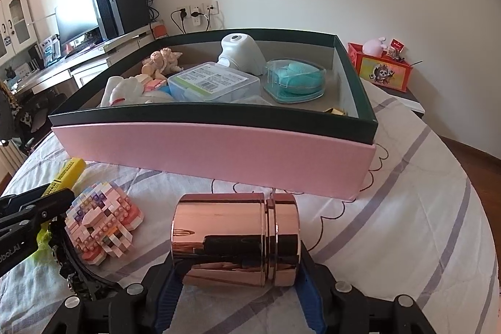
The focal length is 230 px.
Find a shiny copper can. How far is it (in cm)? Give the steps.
Location: (227, 238)
Endpoints: (171, 239), (300, 239)
Size in pixels = 300 - 171 = 129 px
True size ~ 5.4 cm
Distance from the camera = focal length * true size / size in pixels = 230 * 5.4 / 129 = 9.6 cm
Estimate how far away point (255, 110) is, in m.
0.109
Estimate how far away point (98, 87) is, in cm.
21.7
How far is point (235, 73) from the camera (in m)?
0.195
